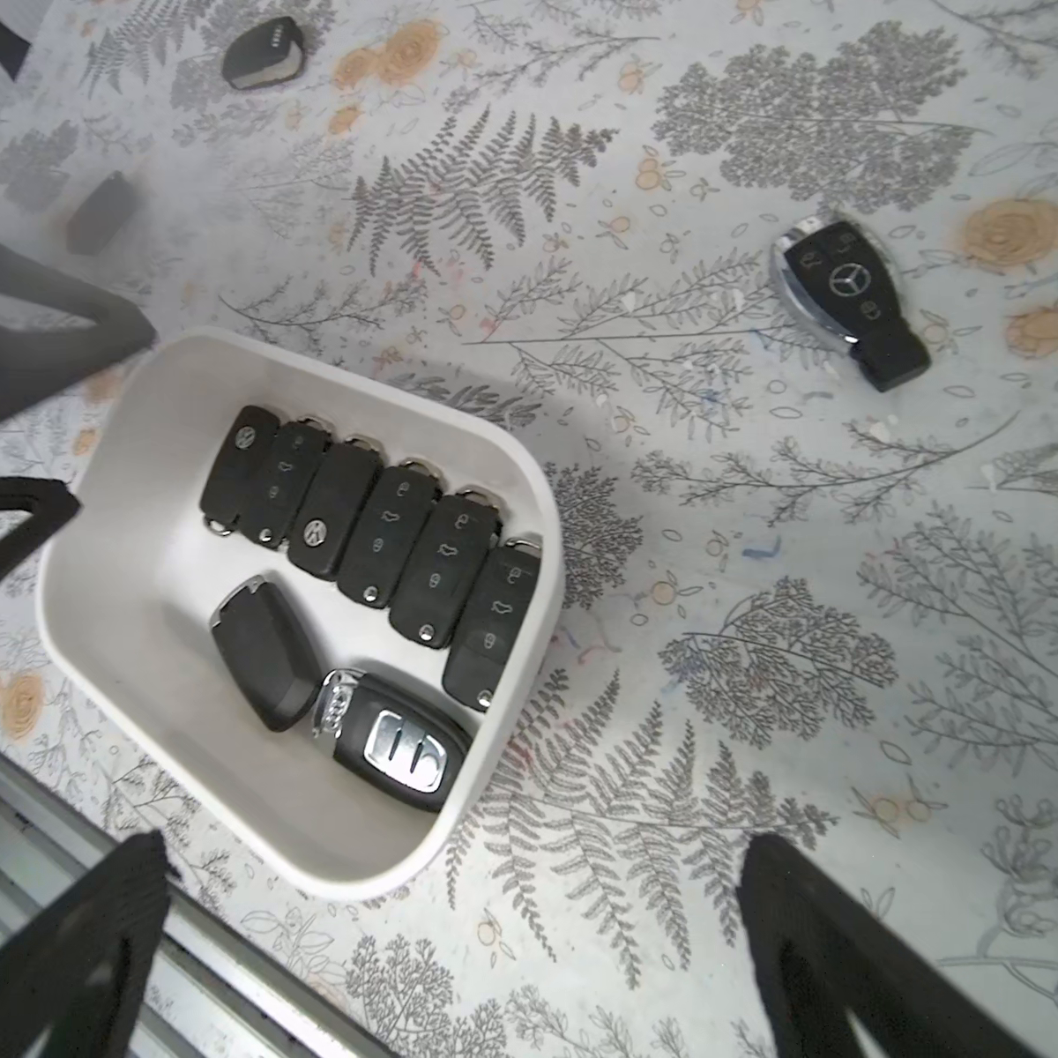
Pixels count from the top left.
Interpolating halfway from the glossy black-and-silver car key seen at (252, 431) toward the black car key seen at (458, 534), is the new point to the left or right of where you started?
right
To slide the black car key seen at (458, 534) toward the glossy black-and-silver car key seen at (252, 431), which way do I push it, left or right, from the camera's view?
left
